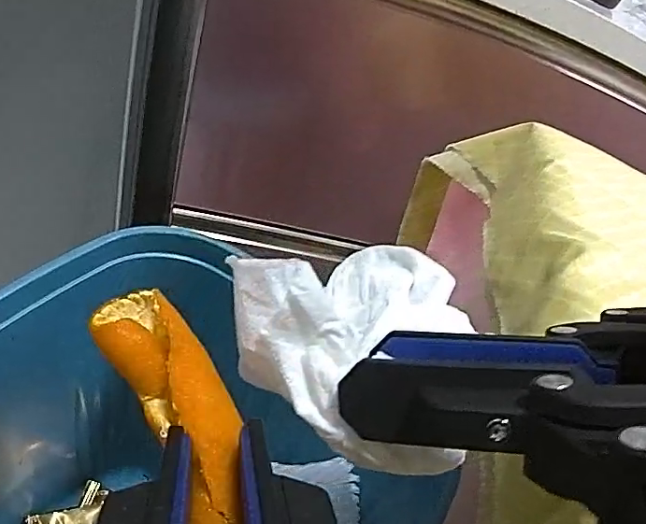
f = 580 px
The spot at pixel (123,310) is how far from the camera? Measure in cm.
13.5 centimetres
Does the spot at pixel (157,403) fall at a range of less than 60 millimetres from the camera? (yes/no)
no
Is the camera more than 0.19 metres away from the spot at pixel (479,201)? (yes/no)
yes
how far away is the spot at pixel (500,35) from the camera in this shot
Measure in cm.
54.9 centimetres
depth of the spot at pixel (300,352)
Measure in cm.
13.8 centimetres
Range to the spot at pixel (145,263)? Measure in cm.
26.5 centimetres
